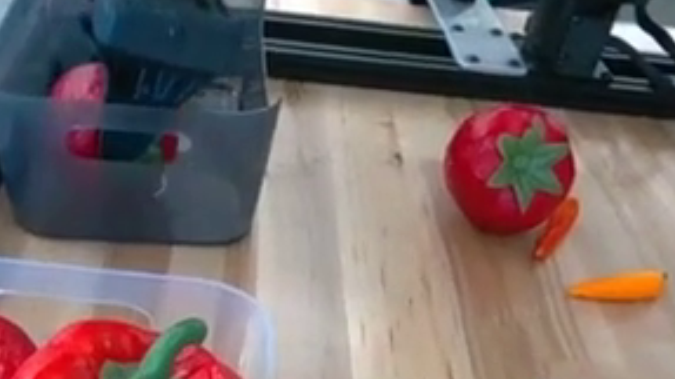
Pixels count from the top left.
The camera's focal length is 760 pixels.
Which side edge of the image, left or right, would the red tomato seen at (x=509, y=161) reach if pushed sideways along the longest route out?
left
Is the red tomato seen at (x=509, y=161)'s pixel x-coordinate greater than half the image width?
yes
